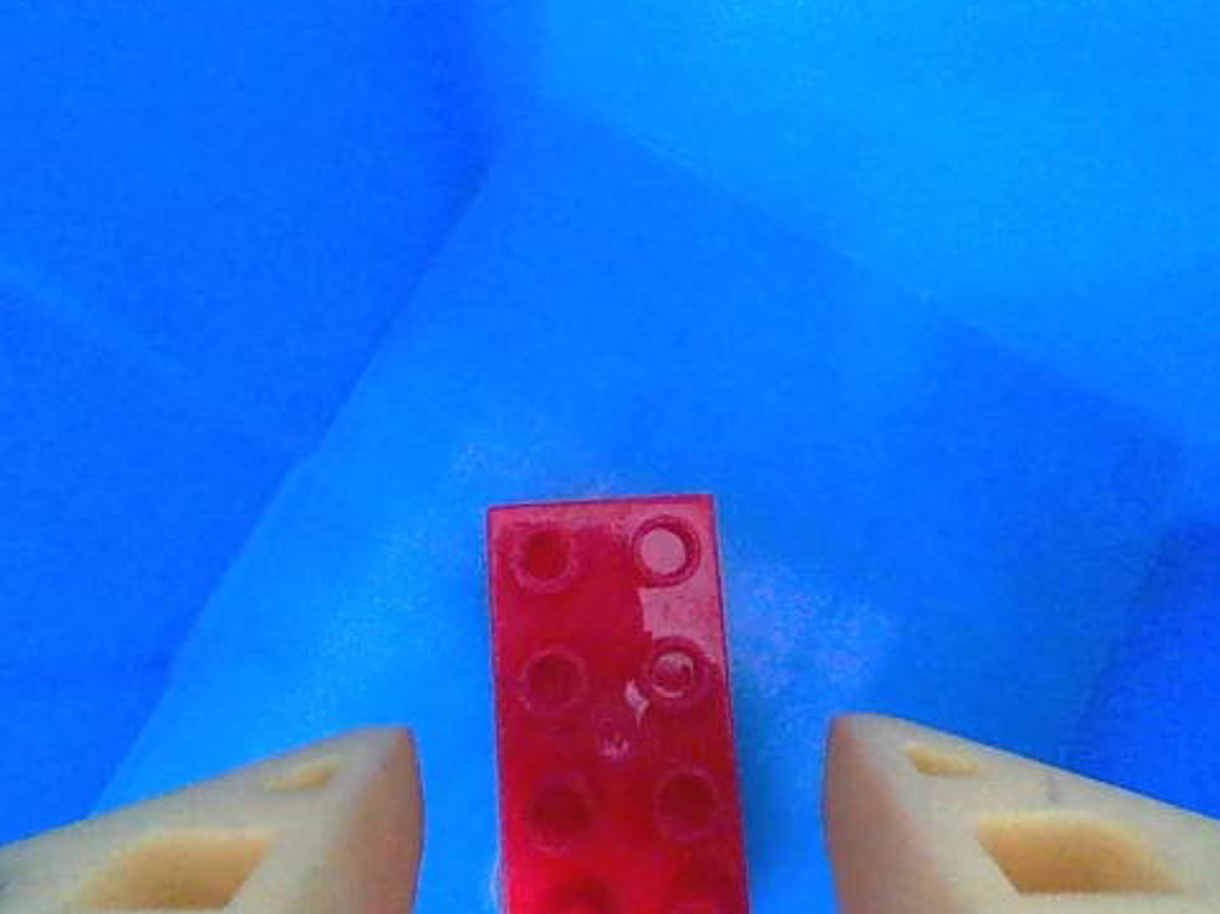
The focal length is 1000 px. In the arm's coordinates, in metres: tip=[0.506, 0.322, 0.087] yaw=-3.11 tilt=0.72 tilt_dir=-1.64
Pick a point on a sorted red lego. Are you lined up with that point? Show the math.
Sorted red lego: pixel (615, 737)
Going straight down, the gripper lands at: (602, 744)
Error right in the image ≈ 0.002 m
Error up in the image ≈ 0.001 m
Image right, in the arm's axes = (cos(yaw), sin(yaw)) = (cos(-3.11), sin(-3.11)) = (-1.000, -0.032)
Image up, in the arm's axes = (-sin(yaw), cos(yaw)) = (0.032, -1.000)
Move = error right × image right + error up × image up = 0.002 × (-1.000, -0.032) + 0.001 × (0.032, -1.000) = (-0.002, -0.001) m
Target = tip + move = (0.506, 0.322) + (-0.002, -0.001) = (0.504, 0.321) m
Length of the move = √((-0.002)² + (-0.001)²) = 0.002 m
Lined up (within 0.02 m)? 0.002 < 0.02, so yes
